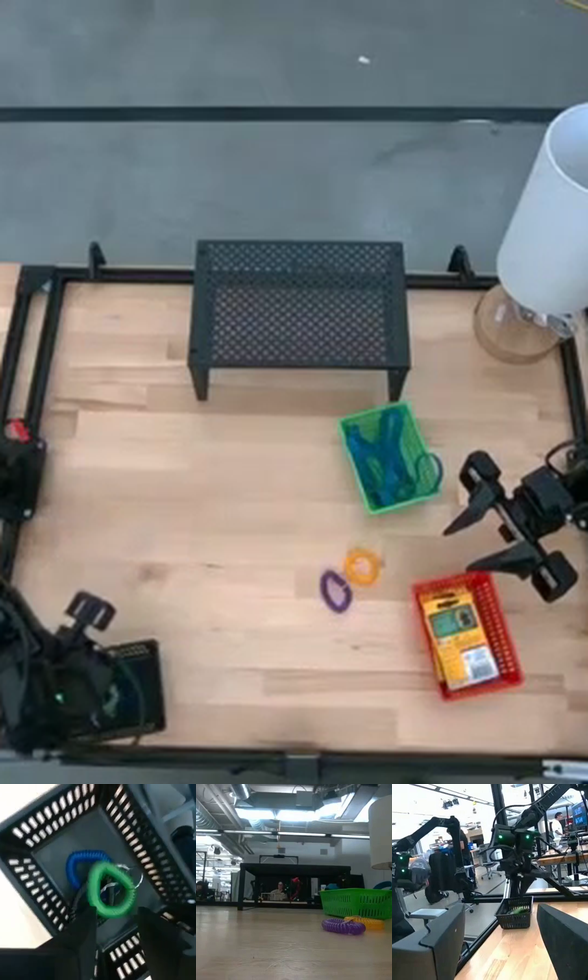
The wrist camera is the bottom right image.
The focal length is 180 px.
From where the picture was taken, the point at 552,843 is about two thousand three hundred twenty-five millimetres away.
Seen from the camera, the point at 552,849 lies at a depth of two thousand one hundred seventy-five millimetres.
As the crow flies, the point at 525,825 to the point at 557,793 is one hundred thirty millimetres.
From the lens, the point at 404,819 is about four thousand two hundred fifty-four millimetres away.
As far as I can tell, the point at 502,802 is six hundred ninety millimetres from the camera.
The distance of the point at 552,843 from the point at 404,819 is about three thousand six hundred thirty-six millimetres.
The depth of the point at 525,825 is five hundred fourteen millimetres.
